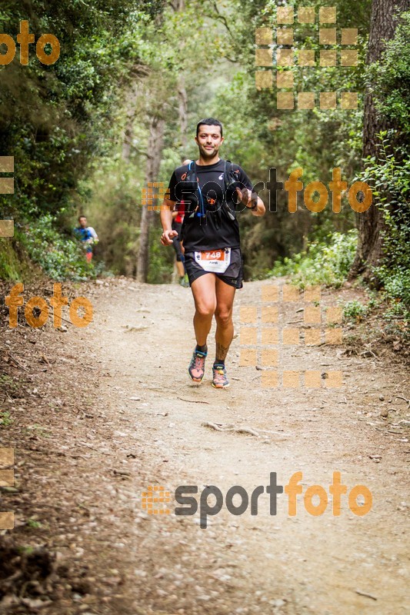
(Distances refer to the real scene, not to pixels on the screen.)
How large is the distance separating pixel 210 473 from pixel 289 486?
20.6 inches

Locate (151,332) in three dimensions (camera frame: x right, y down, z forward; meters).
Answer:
(-0.84, 0.39, 9.60)

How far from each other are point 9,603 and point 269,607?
1.11 m

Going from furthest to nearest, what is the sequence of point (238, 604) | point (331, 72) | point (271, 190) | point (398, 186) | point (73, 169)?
point (271, 190)
point (73, 169)
point (331, 72)
point (398, 186)
point (238, 604)

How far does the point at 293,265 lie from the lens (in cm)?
1686

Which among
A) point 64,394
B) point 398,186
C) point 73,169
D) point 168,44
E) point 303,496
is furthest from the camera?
point 168,44

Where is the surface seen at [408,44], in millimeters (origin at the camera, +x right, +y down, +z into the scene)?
(2654, -3443, 8047)

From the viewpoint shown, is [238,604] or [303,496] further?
[303,496]

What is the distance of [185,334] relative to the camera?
9578mm

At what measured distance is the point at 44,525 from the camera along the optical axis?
299 cm

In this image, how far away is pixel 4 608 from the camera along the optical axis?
7.83 ft

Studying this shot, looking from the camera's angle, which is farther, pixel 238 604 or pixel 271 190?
pixel 271 190

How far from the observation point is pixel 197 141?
6.05 metres

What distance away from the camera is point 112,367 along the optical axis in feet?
23.2

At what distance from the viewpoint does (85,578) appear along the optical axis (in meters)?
2.68

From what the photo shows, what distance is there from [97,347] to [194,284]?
7.97 ft

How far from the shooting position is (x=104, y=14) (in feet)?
30.6

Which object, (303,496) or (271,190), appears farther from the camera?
(271,190)

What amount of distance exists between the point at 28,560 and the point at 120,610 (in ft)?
1.49

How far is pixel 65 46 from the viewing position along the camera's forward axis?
9898 mm

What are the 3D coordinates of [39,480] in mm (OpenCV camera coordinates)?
(-935, 976, 3480)

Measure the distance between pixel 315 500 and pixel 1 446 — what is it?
79.4 inches

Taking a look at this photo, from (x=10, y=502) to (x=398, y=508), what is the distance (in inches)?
90.5
